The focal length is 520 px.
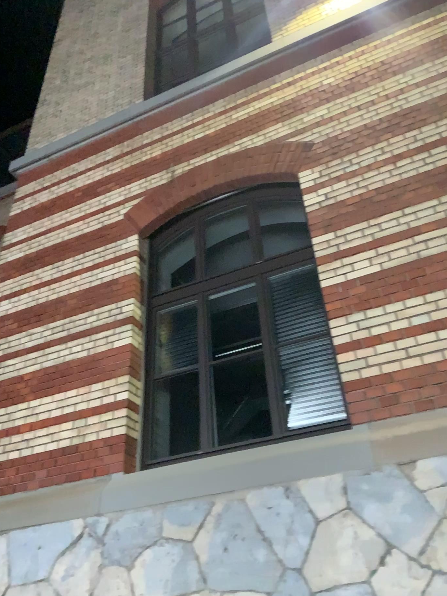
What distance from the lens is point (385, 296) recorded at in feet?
12.0

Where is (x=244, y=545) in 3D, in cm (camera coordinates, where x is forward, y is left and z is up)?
(306, -12, -145)

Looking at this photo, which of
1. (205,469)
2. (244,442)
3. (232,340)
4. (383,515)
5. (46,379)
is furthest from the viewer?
(46,379)

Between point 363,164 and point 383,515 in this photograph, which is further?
point 363,164

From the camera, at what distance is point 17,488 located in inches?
162

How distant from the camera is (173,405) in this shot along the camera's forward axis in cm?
453

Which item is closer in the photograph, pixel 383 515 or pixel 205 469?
pixel 383 515

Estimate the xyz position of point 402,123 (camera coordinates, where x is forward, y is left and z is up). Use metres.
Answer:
(4.44, -1.53, 1.50)

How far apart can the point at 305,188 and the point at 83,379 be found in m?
2.53

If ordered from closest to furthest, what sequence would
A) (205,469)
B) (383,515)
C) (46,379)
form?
(383,515) < (205,469) < (46,379)

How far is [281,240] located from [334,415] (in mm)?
1715

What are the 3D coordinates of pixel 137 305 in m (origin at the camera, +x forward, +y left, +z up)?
(4.69, 0.78, -0.07)

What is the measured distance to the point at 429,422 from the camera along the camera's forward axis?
118 inches

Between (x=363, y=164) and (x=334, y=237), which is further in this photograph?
(x=363, y=164)

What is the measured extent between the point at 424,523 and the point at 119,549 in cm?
189

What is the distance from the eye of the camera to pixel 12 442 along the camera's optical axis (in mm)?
4365

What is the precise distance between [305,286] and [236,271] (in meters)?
0.68

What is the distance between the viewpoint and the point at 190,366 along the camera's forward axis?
4.41m

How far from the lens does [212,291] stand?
15.4 ft

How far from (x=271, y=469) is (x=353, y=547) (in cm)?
64

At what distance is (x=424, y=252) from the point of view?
3690mm

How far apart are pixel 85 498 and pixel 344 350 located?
2.10 m

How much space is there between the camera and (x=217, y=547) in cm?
312
